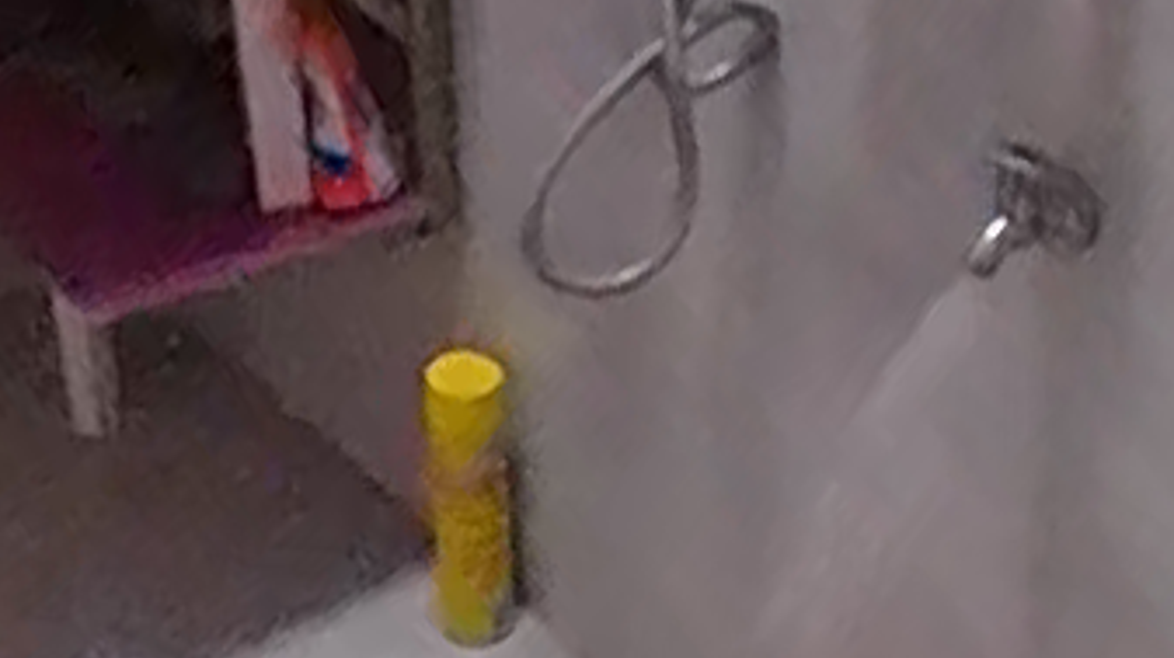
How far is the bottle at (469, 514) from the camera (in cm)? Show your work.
Edges: (460, 345), (478, 647)
Actual size ≈ 25.9 cm
Size in pixels = sqrt((478 - 460)^2 + (647 - 345)^2) = 303 px
Focal length ≈ 2050 px
Distance = focal length * actual size / size in pixels = 2050 * 25.9 / 303 = 175.2 cm
